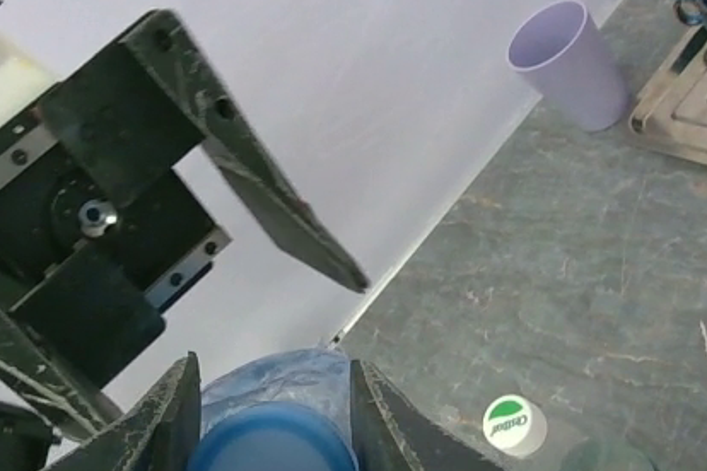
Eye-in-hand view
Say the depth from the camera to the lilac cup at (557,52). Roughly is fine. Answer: Roughly 70 centimeters
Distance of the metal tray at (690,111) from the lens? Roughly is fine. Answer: Roughly 65 centimeters
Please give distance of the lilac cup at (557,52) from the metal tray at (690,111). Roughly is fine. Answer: Roughly 14 centimeters
